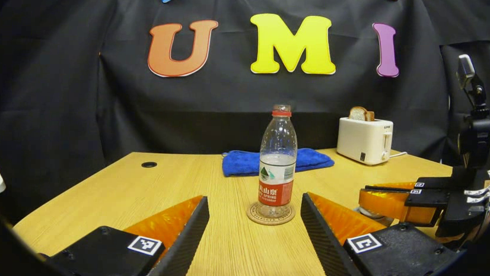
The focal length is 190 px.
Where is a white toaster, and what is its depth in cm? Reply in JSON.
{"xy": [365, 136], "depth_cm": 53.1}
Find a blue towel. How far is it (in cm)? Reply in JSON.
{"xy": [241, 161], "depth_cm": 54.9}
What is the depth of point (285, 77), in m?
0.675
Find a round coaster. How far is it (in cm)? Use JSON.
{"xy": [251, 212], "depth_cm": 30.1}
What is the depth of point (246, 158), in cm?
57.0
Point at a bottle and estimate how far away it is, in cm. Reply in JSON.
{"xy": [278, 152], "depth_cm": 27.5}
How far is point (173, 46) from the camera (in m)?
0.640
